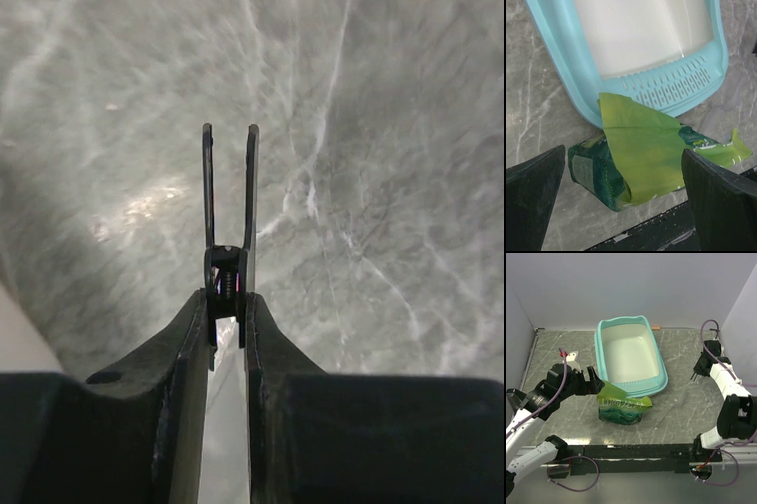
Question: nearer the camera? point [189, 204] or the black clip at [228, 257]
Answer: black clip at [228, 257]

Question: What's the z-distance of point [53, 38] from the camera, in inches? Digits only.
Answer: 9.8

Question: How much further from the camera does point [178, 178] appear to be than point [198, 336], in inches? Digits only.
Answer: 6.3

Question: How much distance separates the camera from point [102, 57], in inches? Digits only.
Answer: 9.8

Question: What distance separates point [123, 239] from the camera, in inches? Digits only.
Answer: 10.8

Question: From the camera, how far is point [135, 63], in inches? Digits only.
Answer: 9.8

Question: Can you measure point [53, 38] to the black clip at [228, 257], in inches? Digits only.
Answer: 7.9

